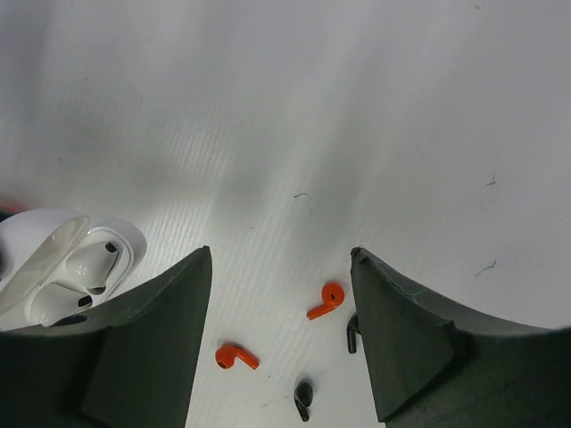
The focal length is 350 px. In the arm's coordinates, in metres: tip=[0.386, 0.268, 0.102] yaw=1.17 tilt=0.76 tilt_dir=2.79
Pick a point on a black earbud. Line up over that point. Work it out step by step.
Black earbud: at (353, 348)
Where the gripper would land: (288, 223)
Error right in the picture ≈ 0.046 m
Error up in the picture ≈ -0.088 m
Picture right, in the arm's axes = (cos(yaw), sin(yaw)) = (cos(1.17), sin(1.17)) = (0.390, 0.921)
Picture up, in the arm's axes = (-sin(yaw), cos(yaw)) = (-0.921, 0.390)
Move = error right × picture right + error up × picture up = 0.046 × (0.390, 0.921) + (-0.088) × (-0.921, 0.390) = (0.099, 0.008) m
Goal = tip + move = (0.386, 0.268) + (0.099, 0.008) = (0.485, 0.276) m
Distance to move = √(0.099² + 0.008²) = 0.099 m
Lined up already (within 0.02 m)? 0.099 ≥ 0.02, so no
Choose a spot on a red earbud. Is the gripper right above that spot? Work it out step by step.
Red earbud: at (332, 292)
Where the gripper would land: (288, 223)
Error right in the picture ≈ 0.029 m
Error up in the picture ≈ -0.045 m
Picture right, in the arm's axes = (cos(yaw), sin(yaw)) = (cos(1.17), sin(1.17)) = (0.390, 0.921)
Picture up, in the arm's axes = (-sin(yaw), cos(yaw)) = (-0.921, 0.390)
Move = error right × picture right + error up × picture up = 0.029 × (0.390, 0.921) + (-0.045) × (-0.921, 0.390) = (0.053, 0.009) m
Goal = tip + move = (0.386, 0.268) + (0.053, 0.009) = (0.439, 0.277) m
Distance to move = √(0.053² + 0.009²) = 0.054 m
Lined up (within 0.02 m)? 0.054 ≥ 0.02, so no
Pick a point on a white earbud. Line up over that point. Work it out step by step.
White earbud: at (90, 265)
Where the gripper would land: (288, 223)
Error right in the picture ≈ -0.063 m
Error up in the picture ≈ 0.005 m, ignoring height (the point only appears below the landing spot because of the viewpoint)
Picture right, in the arm's axes = (cos(yaw), sin(yaw)) = (cos(1.17), sin(1.17)) = (0.390, 0.921)
Picture up, in the arm's axes = (-sin(yaw), cos(yaw)) = (-0.921, 0.390)
Move = error right × picture right + error up × picture up = -0.063 × (0.390, 0.921) + 0.005 × (-0.921, 0.390) = (-0.029, -0.056) m
Goal = tip + move = (0.386, 0.268) + (-0.029, -0.056) = (0.357, 0.212) m
Distance to move = √((-0.029)² + (-0.056)²) = 0.063 m
Lined up already (within 0.02 m)? 0.063 ≥ 0.02, so no
